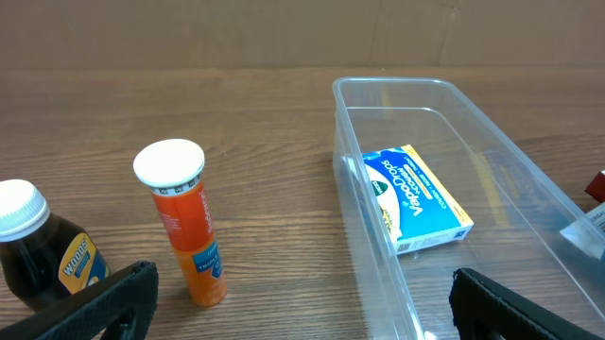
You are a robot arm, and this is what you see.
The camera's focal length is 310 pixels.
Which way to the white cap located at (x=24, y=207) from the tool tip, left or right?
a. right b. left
b. left
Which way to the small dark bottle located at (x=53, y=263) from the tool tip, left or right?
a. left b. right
a. left
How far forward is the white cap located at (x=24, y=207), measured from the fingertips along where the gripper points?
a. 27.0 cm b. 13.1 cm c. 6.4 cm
c. 6.4 cm
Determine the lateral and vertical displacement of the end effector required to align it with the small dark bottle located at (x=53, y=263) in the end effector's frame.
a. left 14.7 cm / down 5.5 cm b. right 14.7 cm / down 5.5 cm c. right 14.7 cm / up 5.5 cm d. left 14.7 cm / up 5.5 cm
a. left 14.7 cm / down 5.5 cm
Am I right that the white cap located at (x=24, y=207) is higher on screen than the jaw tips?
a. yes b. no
a. yes
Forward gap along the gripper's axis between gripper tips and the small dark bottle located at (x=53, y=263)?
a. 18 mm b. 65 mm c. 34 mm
b. 65 mm
